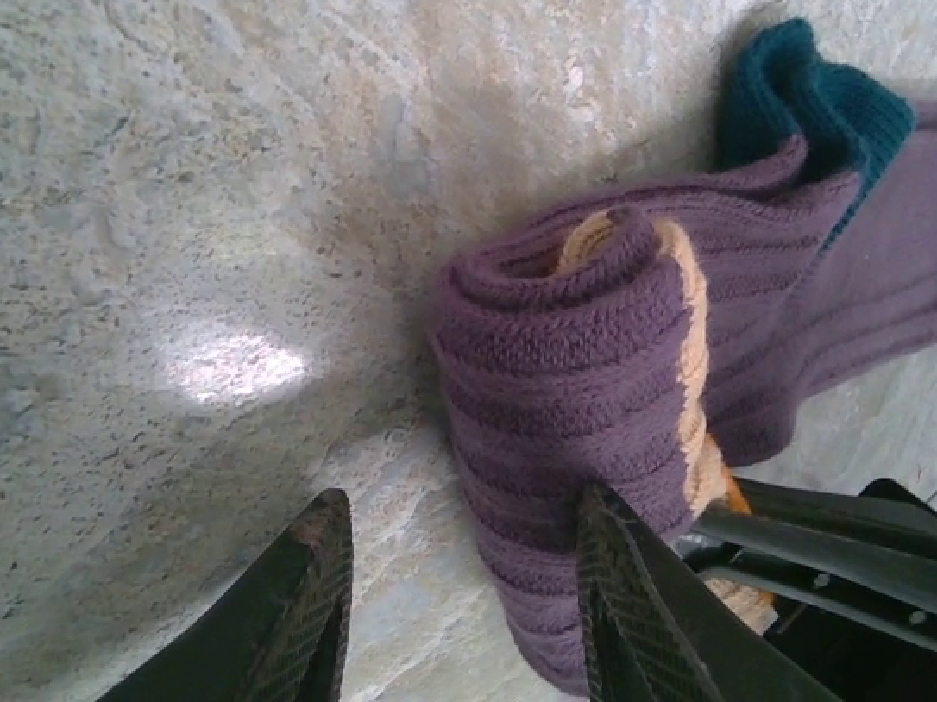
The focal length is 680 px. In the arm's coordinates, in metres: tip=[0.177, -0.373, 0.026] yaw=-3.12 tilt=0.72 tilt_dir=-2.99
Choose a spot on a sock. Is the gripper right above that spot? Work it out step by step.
Sock: at (882, 231)
Where the gripper would land: (393, 466)
Offset right in the image ≈ 0.158 m
Offset up in the image ≈ 0.008 m
Image right, in the arm's axes = (cos(yaw), sin(yaw)) = (cos(-3.12), sin(-3.12)) = (-1.000, -0.022)
Image up, in the arm's axes = (-sin(yaw), cos(yaw)) = (0.022, -1.000)
Move = offset right · image right + offset up · image up = 0.158 · (-1.000, -0.022) + 0.008 · (0.022, -1.000) = (-0.158, -0.011) m
Goal = tip + move = (0.177, -0.373) + (-0.158, -0.011) = (0.019, -0.384) m
Length of the move = √((-0.158)² + (-0.011)²) = 0.158 m
Lined up (within 0.02 m)? 0.158 ≥ 0.02, so no
